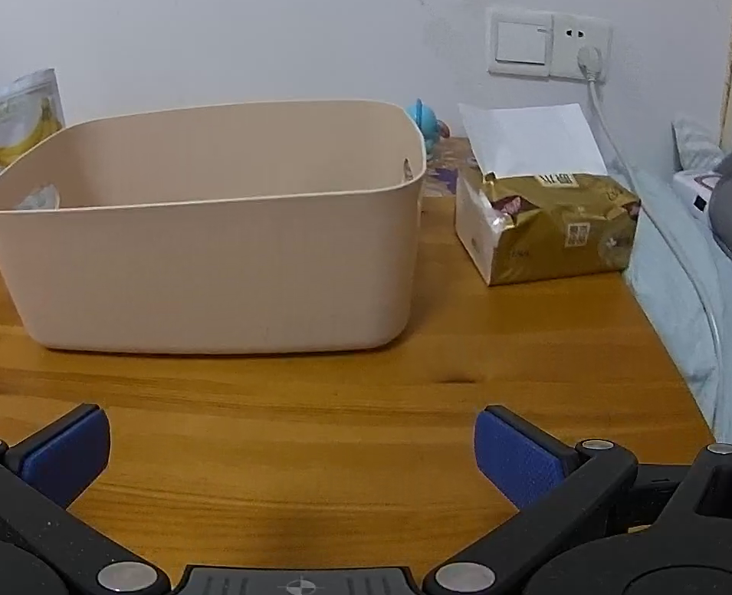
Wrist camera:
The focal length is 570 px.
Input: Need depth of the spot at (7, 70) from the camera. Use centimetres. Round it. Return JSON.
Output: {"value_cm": 66}
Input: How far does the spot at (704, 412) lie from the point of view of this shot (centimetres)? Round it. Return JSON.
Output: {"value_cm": 41}
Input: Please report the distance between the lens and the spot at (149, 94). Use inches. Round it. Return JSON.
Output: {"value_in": 27}
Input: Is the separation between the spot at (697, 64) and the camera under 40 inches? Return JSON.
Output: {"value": true}
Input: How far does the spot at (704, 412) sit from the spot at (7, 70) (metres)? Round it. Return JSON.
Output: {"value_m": 0.93}
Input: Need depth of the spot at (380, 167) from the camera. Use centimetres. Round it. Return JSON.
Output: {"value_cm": 47}
